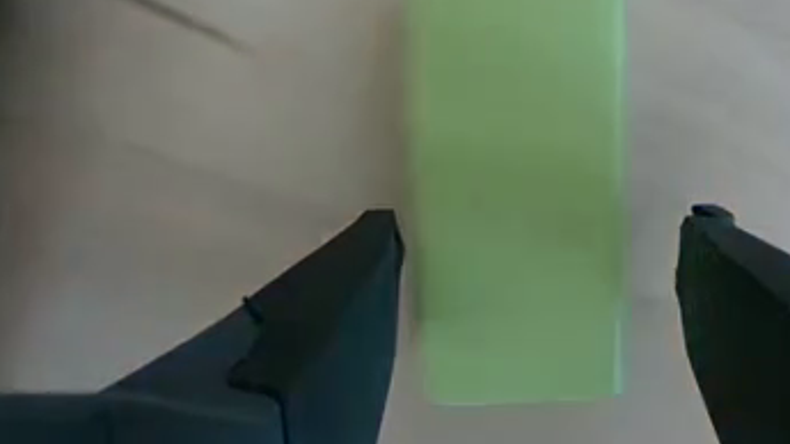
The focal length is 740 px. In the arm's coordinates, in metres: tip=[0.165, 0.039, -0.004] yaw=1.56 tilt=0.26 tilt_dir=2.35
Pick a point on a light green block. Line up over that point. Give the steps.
Light green block: pixel (516, 184)
Spot straight below the gripper: (524, 247)
Gap right in the image: about -0.003 m
Gap up in the image: about 0.011 m
Image right, in the arm's axes = (cos(yaw), sin(yaw)) = (cos(1.56), sin(1.56)) = (0.011, 1.000)
Image up, in the arm's axes = (-sin(yaw), cos(yaw)) = (-1.000, 0.011)
Move = gap right * image right + gap up * image up = -0.003 * (0.011, 1.000) + 0.011 * (-1.000, 0.011) = (-0.011, -0.003) m
Target = tip + move = (0.165, 0.039) + (-0.011, -0.003) = (0.154, 0.036) m
Length of the move = sqrt((-0.011)^2 + (-0.003)^2) = 0.011 m
Lined up to begin with (within 0.02 m)? 0.011 < 0.02, so yes
